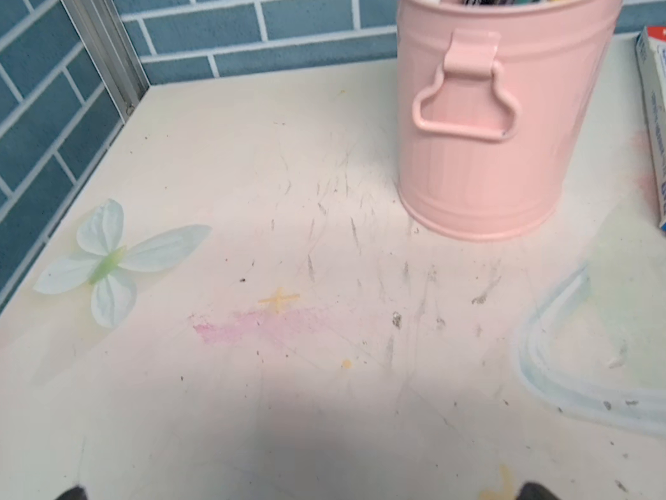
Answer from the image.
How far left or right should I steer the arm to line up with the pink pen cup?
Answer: Roughly 7.7 cm to the right for the pink pen cup.
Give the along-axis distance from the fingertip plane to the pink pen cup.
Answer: Around 12.0 cm to go.
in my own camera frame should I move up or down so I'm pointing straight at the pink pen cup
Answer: Up.
